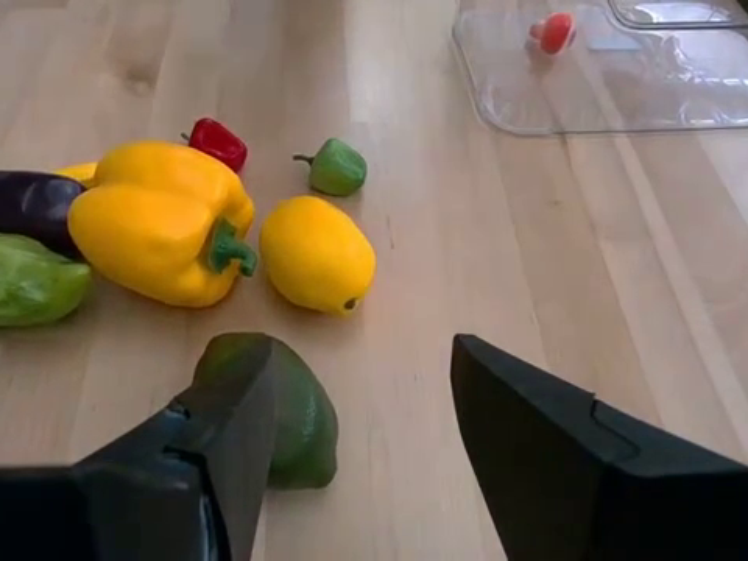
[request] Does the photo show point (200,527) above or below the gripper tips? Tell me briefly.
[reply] In the photo, point (200,527) is below the gripper tips.
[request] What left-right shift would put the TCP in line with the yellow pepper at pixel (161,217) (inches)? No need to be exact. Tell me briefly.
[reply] 3 inches to the left.
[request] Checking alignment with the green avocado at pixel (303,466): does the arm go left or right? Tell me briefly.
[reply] Left, I think.
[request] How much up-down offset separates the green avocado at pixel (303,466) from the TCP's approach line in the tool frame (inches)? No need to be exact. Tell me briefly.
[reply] Roughly 3 inches down.
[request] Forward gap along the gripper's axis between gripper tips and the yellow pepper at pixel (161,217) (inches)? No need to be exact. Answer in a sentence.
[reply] I'd say 5 inches.
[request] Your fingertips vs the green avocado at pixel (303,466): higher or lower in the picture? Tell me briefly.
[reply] In the picture, the fingertips appear higher than the green avocado at pixel (303,466).
